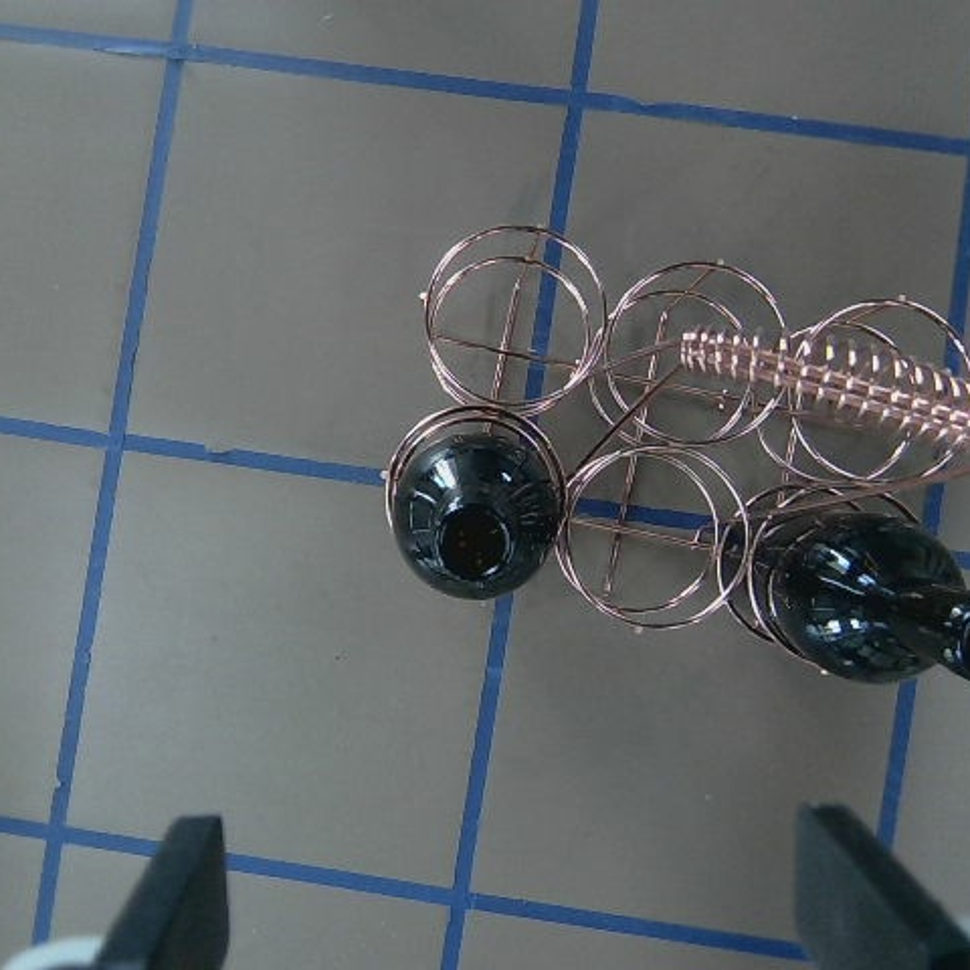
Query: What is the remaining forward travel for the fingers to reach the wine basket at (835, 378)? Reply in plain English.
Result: About 8.1 centimetres.
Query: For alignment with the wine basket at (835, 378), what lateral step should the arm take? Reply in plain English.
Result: Around 8.7 centimetres right.
